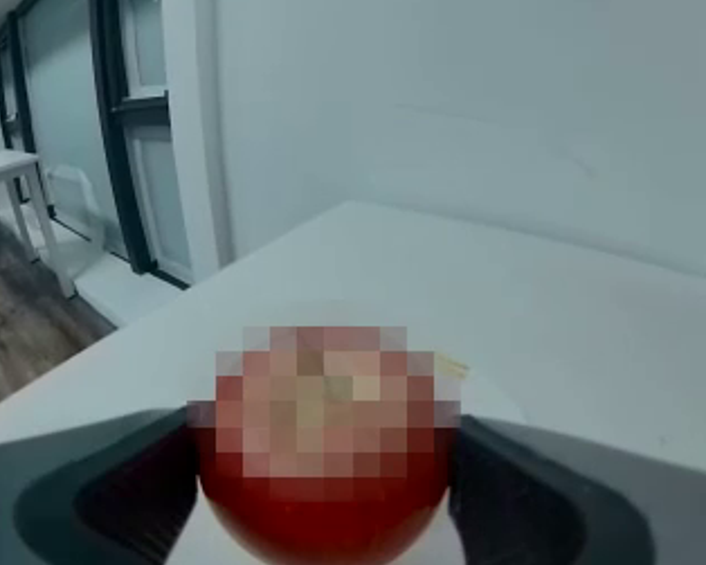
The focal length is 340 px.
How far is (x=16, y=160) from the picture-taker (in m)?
1.079

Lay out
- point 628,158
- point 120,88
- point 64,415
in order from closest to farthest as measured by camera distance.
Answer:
point 64,415, point 628,158, point 120,88

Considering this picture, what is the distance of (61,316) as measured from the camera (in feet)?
4.469

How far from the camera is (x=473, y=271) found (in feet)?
1.151

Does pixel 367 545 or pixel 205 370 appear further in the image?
pixel 205 370

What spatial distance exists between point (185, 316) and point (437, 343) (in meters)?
0.210

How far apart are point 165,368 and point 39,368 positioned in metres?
1.482

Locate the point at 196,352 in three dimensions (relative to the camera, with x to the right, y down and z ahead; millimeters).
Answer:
(-116, 54, 238)

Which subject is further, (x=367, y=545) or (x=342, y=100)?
(x=342, y=100)

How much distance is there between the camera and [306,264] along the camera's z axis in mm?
357

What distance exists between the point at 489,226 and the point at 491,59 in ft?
0.737

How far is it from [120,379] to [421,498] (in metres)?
0.224

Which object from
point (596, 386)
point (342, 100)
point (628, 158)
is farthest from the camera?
point (342, 100)

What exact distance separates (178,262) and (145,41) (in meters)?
1.011

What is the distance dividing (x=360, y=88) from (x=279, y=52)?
0.174m

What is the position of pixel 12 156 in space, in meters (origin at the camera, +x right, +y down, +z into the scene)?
(-1.785, -0.621, 1.202)

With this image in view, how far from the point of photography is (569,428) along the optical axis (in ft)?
0.614

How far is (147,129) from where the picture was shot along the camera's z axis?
1208 mm

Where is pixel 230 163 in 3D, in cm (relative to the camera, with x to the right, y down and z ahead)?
(-26.3, -25.5, 67.0)

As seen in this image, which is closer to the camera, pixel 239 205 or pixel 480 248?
pixel 480 248

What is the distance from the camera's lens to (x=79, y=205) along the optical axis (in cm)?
182.4

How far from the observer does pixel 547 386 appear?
219mm

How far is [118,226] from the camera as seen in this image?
1642 mm
